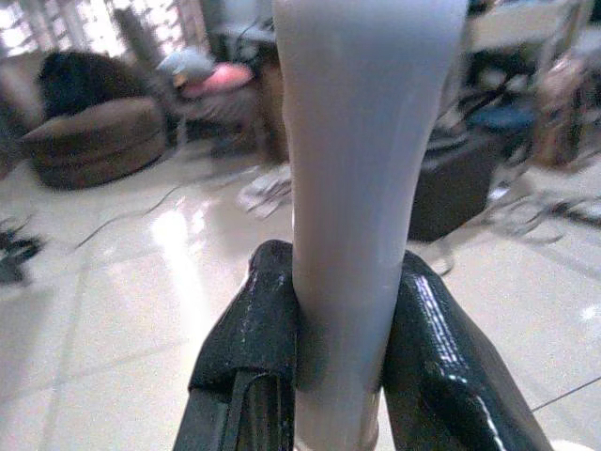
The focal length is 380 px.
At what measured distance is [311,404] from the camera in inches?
3.16

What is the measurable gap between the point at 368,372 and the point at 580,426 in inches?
38.15

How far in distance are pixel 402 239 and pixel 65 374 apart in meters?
1.158

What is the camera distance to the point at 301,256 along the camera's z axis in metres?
0.068

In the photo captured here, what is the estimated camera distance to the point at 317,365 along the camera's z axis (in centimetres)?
7.4

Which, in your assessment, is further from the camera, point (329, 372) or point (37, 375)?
point (37, 375)

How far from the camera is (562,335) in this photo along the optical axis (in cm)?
93.6

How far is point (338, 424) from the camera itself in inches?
3.32

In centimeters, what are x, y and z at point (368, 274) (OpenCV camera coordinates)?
(1.1, 0.8, 6.4)

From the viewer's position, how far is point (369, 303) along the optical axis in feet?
0.221

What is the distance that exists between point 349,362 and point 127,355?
1.083 meters

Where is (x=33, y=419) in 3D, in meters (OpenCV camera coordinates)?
(-0.622, 0.444, 0.878)

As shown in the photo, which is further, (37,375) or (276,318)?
(37,375)

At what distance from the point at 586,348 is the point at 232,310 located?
111.8cm

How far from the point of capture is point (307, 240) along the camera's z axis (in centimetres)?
6.5

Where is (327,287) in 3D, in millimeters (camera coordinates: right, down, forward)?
(4, 10, 66)

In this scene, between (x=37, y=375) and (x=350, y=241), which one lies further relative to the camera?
(x=37, y=375)

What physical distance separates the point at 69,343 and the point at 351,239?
1.229 m

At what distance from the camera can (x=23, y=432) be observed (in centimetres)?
85.6

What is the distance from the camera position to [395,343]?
0.231 feet
